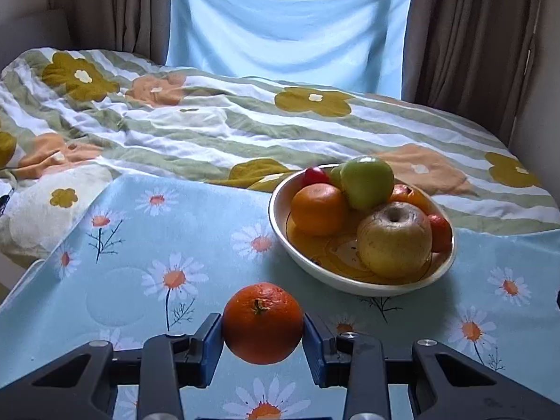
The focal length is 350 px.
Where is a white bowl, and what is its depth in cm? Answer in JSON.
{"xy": [364, 287], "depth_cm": 28.2}
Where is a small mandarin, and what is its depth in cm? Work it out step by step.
Pixel: (263, 323)
Edges: (228, 302), (296, 347)
Span in the image = sqrt((296 - 228)^2 + (347 - 302)^2) = 82 px
Physical span: about 3.4 cm
Distance from the camera = focal length * physical span / span in the image = 350 * 3.4 / 82 = 14.5 cm
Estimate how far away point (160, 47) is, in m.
1.482
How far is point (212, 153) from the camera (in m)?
0.889
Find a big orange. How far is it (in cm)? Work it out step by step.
Pixel: (319, 208)
Edges: (294, 195), (346, 225)
Span in the image = sqrt((346 - 294)^2 + (225 - 195)^2) = 60 px
Physical span: about 6.0 cm
Distance from the camera = focal length * physical span / span in the image = 350 * 6.0 / 60 = 35.0 cm
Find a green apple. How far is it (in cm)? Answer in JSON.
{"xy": [366, 181], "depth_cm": 32.5}
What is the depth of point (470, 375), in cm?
8.1
